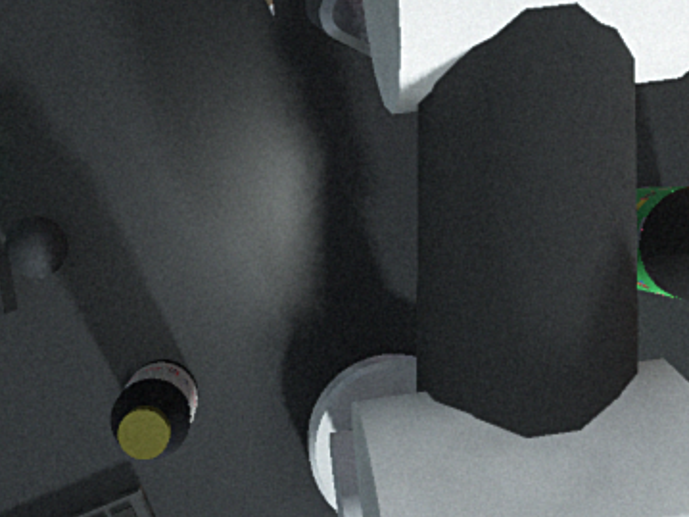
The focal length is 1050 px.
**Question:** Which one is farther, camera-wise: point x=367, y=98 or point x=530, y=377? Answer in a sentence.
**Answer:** Measured from the camera, the farther of point x=367, y=98 and point x=530, y=377 is point x=367, y=98.

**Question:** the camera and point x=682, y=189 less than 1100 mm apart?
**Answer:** Yes

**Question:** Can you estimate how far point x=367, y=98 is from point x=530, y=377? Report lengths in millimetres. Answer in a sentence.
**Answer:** Measured in 3D, the distance from point x=530, y=377 to point x=367, y=98 is 455 mm.

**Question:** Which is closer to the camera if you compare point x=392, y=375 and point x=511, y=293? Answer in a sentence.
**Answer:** Comparing point x=392, y=375 and point x=511, y=293, the smaller distance from the camera belongs to point x=511, y=293.

